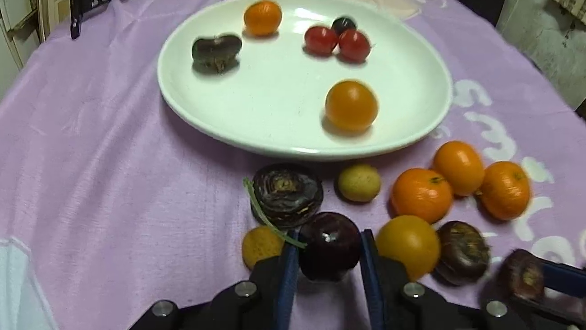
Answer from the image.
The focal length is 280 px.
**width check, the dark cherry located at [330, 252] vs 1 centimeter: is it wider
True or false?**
true

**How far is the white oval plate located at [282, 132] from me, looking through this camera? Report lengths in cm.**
That's 18.9 centimeters.

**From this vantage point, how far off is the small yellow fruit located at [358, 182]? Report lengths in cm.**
16.0 centimeters or so.

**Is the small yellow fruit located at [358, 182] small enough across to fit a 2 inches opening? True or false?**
true

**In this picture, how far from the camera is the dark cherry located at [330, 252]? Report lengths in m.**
I'd say 0.107 meters.

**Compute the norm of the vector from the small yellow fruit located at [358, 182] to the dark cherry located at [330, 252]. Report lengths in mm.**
Just about 61 millimeters.

